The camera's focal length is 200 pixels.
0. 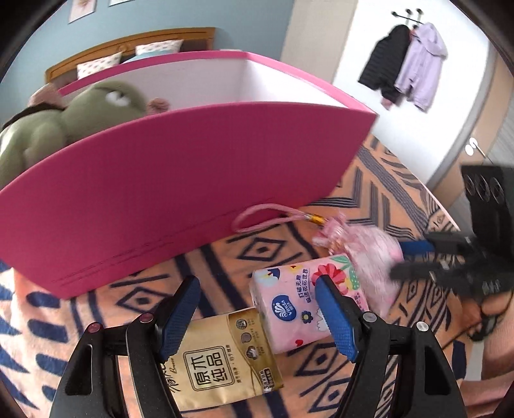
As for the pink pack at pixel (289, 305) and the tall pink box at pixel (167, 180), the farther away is the pink pack.
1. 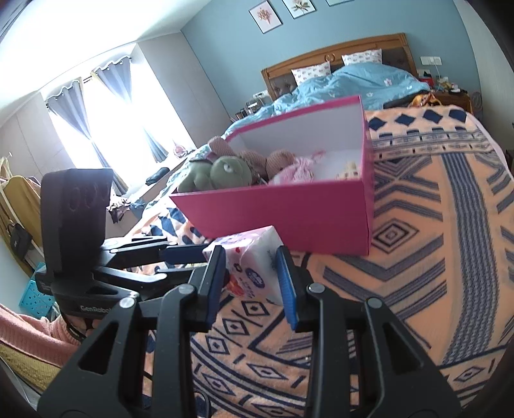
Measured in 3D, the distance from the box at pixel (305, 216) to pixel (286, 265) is 86 mm.
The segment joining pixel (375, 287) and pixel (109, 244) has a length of 272 mm.
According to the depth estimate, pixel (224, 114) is 2835 mm from the camera.
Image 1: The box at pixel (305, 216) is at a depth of 176 mm.
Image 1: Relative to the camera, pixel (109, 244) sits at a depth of 164 mm.
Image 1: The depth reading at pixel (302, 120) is 345 mm.
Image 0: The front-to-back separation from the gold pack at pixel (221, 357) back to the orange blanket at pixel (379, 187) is 162 mm.
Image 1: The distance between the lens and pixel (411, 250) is 151 mm.
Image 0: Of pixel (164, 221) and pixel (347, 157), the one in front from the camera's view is pixel (164, 221).
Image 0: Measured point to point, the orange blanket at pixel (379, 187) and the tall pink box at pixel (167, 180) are 275 mm apart.
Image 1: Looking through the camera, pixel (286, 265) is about 100 mm away.
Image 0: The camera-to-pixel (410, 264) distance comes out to 117 mm.
